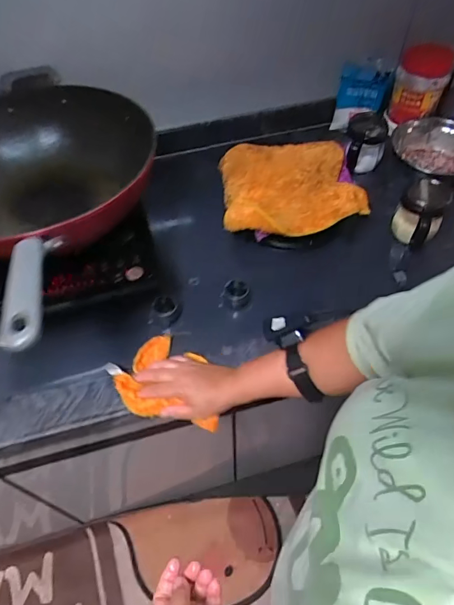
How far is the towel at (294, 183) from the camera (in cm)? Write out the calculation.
Opposite edges: (223, 198), (367, 194)
Actual size ≈ 25.1 cm
Size in the image = √((367 − 223)² + (198 − 194)²) = 144 px
Focal length ≈ 420 px
Depth = focal length × actual size / size in the image = 420 × 25.1 / 144 = 73.2 cm
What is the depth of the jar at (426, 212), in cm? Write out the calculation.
Opposite edges: (435, 178), (405, 245)
Actual size ≈ 12.2 cm
Size in the image = √((435 − 405)² + (245 − 178)²) = 73 px
Depth = focal length × actual size / size in the image = 420 × 12.2 / 73 = 70.2 cm
